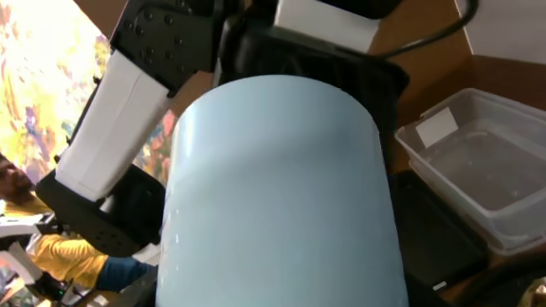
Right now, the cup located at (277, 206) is 38 mm from the gripper tips.
